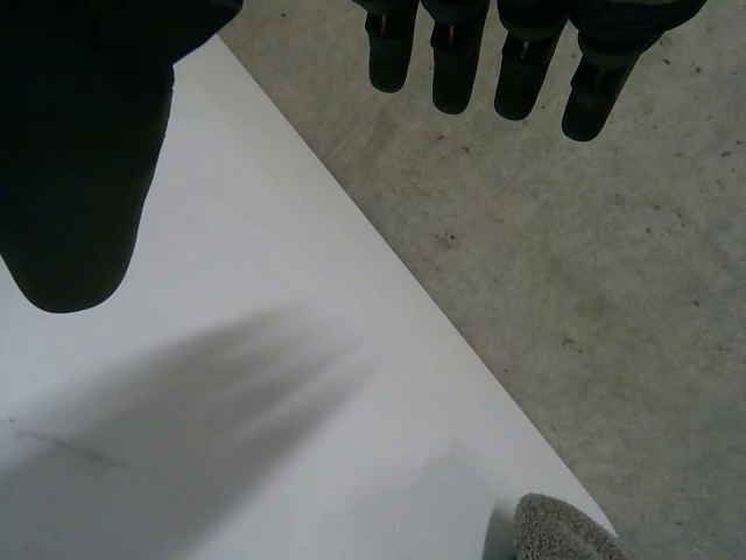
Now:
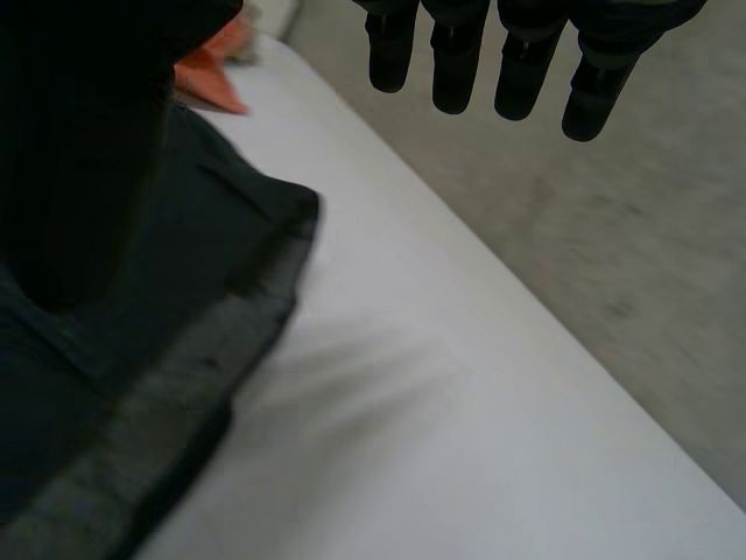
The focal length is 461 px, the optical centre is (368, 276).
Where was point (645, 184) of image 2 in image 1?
[475, 124]
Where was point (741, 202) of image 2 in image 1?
[548, 147]
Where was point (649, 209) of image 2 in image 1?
[477, 148]
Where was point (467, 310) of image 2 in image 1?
[296, 224]
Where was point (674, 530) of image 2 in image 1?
[461, 423]
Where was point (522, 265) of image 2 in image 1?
[364, 196]
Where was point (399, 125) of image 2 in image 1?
[251, 40]
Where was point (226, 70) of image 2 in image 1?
out of view
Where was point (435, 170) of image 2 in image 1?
[286, 93]
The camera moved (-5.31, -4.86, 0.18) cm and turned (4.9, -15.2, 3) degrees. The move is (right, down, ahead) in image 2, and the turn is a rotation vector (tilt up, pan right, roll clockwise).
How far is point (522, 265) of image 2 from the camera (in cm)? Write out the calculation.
Match in image 1: (364, 196)
Lens distortion: small
Corrected for the turn = (364, 196) rotated by (-4.9, 15.2, -3) degrees = (485, 231)
Parallax in x = 485 − 522 = -37 px
Pixels from centre = 485 − 368 = 117 px
Depth = (focal length × move right − pixels from centre × move ahead) ÷ parallax = (461 × (-5.31) − 117 × 0.18) ÷ (-37) = (-2447.91 − 21.06) ÷ (-37) = -2468.97 ÷ (-37) = 66.7 cm
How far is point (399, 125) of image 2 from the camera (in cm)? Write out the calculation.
Match in image 1: (251, 40)
Lens distortion: small
Corrected for the turn = (251, 40) rotated by (-4.9, 15.2, -3) degrees = (367, 97)
Parallax in x = 367 − 399 = -32 px
Pixels from centre = 367 − 368 = -1 px
Depth = (focal length × move right − pixels from centre × move ahead) ÷ parallax = (461 × (-5.31) − (-1) × 0.18) ÷ (-32) = (-2447.91 − (-0.18)) ÷ (-32) = -2447.73 ÷ (-32) = 76.5 cm
